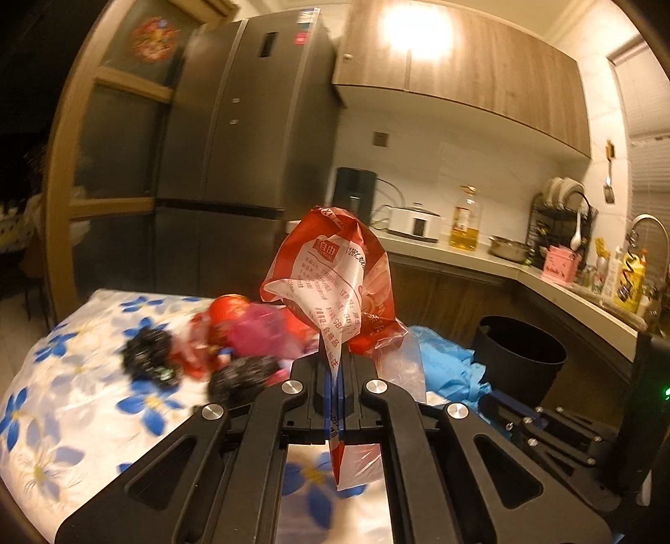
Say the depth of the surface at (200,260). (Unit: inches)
40.5 in
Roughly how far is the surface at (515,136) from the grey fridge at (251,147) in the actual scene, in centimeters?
141.1 cm
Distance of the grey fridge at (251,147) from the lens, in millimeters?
868 mm
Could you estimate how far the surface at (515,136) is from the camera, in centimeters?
106.3 cm
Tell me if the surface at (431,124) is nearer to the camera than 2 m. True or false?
true
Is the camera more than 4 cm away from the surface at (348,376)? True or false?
true
